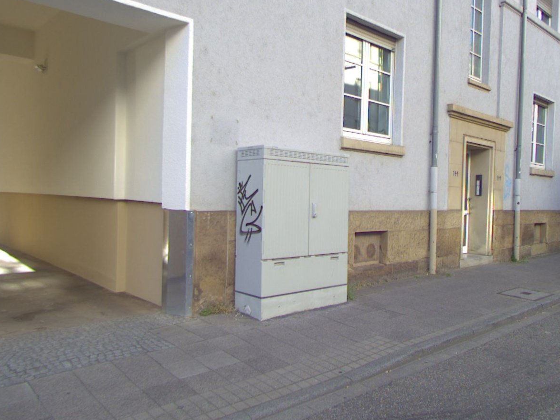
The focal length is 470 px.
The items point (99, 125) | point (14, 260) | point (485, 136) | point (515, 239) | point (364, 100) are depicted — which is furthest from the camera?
point (515, 239)

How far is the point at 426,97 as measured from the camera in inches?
317

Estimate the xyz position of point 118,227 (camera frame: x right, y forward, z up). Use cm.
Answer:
(-214, 645, -23)

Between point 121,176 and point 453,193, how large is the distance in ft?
19.3

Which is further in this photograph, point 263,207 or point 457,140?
point 457,140

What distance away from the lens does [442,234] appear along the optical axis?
850cm

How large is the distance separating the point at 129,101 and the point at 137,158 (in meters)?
0.76

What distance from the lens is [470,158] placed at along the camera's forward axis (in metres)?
10.1

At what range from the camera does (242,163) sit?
543 cm

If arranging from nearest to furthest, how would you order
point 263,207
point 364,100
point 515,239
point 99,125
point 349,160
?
point 263,207
point 349,160
point 99,125
point 364,100
point 515,239

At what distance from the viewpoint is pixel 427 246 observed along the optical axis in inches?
322

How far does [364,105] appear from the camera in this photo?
23.8ft

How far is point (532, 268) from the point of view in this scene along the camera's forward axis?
356 inches

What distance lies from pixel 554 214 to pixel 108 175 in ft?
36.2

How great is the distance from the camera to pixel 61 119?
795 cm

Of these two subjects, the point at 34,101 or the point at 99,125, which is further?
the point at 34,101

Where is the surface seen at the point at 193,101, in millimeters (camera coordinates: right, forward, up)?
(-923, 5138, 1128)

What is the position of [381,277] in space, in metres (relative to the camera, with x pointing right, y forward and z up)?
(1.59, 7.30, -1.00)

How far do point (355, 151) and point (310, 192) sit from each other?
1.64m

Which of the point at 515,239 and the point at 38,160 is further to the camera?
the point at 515,239

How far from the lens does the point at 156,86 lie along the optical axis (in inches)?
222

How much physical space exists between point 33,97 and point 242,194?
6.03 meters

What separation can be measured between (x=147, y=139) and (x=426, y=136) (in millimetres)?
4711
